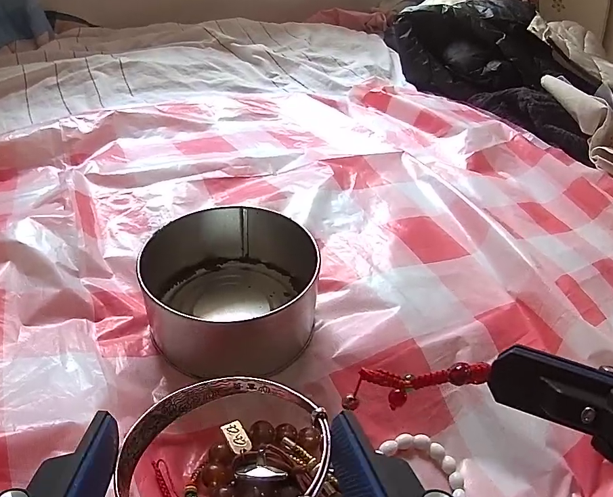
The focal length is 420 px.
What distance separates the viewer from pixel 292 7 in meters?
1.07

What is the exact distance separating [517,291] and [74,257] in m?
0.32

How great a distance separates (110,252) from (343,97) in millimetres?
511

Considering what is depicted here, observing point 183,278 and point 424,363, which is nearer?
point 424,363

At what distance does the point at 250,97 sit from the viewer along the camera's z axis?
0.57 metres

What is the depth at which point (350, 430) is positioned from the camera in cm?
10.5

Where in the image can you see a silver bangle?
[143,483]

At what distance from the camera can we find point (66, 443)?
0.14 m

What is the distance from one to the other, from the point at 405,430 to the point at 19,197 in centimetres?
34.1

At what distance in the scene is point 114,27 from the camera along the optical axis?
84.1 centimetres

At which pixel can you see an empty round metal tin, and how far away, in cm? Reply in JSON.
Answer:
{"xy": [228, 300], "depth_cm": 25.2}

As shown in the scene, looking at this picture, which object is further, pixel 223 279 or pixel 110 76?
pixel 110 76

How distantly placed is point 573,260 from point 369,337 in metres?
0.26

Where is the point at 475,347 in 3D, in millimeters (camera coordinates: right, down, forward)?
(109, 57, 242)

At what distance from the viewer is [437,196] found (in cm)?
38.1

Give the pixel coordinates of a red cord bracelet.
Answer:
[411,379]

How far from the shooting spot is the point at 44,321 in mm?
201

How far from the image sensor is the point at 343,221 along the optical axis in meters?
0.33

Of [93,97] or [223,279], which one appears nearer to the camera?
[223,279]

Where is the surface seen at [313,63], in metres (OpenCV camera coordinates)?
(0.029, -0.369, 0.778)
